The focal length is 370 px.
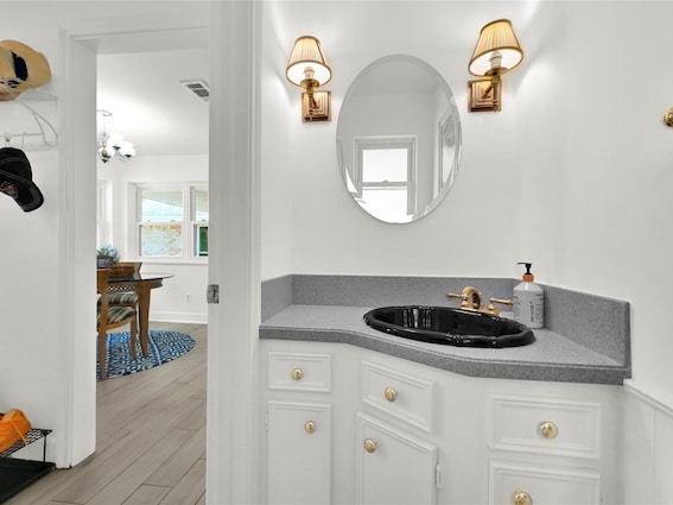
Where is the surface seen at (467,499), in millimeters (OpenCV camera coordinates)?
(359, 677, 998)

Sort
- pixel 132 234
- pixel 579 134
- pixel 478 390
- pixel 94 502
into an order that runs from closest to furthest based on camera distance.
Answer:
pixel 478 390, pixel 579 134, pixel 94 502, pixel 132 234

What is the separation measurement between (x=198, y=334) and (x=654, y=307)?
4.59m

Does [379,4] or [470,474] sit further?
[379,4]

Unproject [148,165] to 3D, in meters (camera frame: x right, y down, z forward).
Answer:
(-2.78, -1.29, 5.47)

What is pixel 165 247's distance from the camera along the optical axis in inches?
220

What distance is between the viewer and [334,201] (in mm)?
1810

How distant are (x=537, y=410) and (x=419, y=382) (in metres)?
0.31

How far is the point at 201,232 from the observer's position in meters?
5.54

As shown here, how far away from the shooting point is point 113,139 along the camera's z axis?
390 centimetres

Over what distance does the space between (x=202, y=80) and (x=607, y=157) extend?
9.86 ft

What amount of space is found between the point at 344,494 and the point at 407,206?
1216 mm

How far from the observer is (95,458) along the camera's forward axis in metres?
1.92

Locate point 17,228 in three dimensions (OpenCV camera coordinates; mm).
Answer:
(-1586, -118, 1841)

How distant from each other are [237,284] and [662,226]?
1185 mm

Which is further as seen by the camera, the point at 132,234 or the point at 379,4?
the point at 132,234

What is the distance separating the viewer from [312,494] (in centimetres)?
131

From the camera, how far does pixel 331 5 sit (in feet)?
5.72

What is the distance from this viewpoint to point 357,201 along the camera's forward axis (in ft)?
5.86

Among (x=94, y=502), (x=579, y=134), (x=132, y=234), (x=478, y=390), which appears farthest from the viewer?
(x=132, y=234)

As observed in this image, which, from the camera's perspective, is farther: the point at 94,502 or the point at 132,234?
the point at 132,234

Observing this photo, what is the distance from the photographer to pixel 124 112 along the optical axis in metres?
3.78

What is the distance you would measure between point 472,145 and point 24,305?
2333mm
